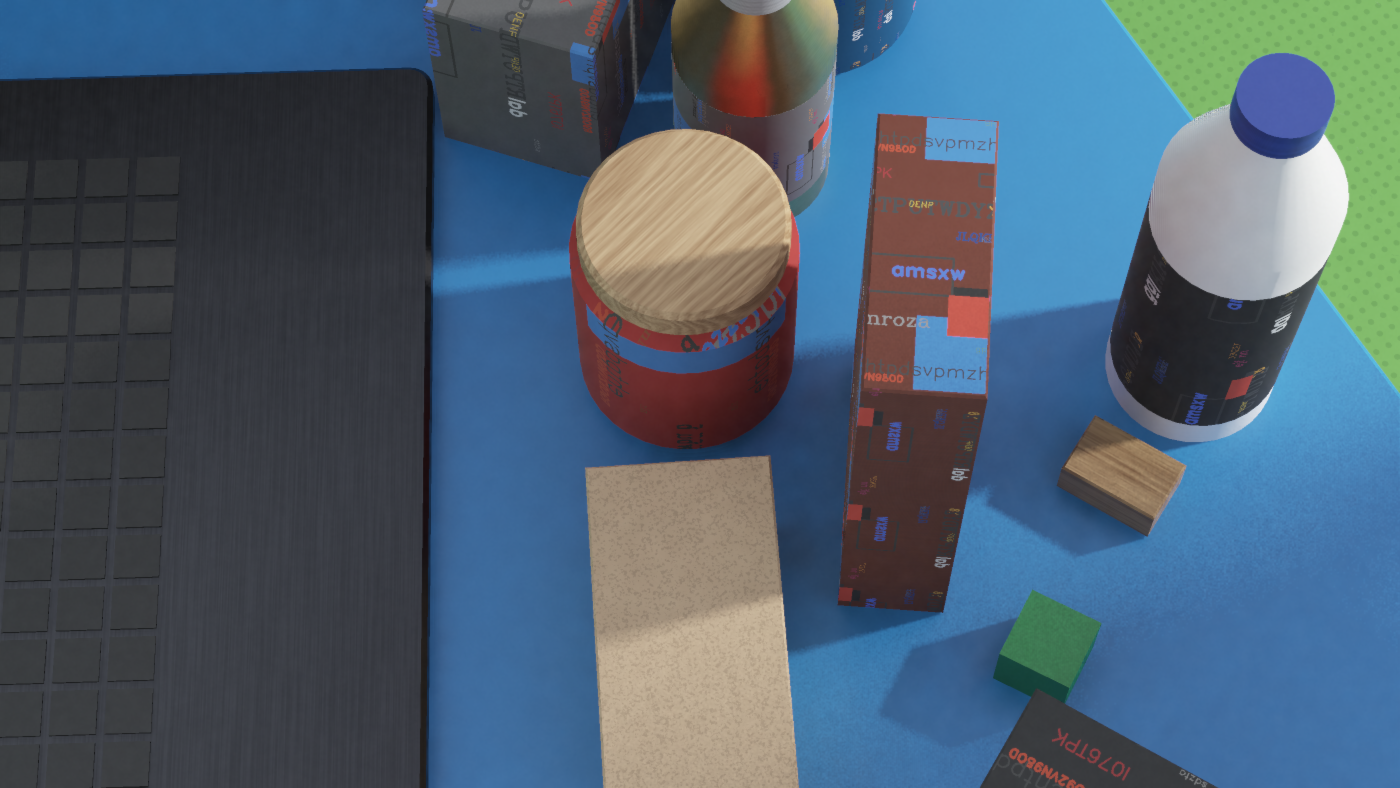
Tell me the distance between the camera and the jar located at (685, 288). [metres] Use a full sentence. The distance between the camera and the jar located at (685, 288) comes out to 0.948 m.
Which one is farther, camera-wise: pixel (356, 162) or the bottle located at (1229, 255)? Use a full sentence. Of pixel (356, 162) and the bottle located at (1229, 255), the more remote from the camera is pixel (356, 162).
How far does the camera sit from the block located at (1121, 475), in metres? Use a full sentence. The camera is separated from the block located at (1121, 475) by 1.018 m.
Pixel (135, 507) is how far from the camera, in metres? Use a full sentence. The distance between the camera and pixel (135, 507) comes out to 1.020 m.
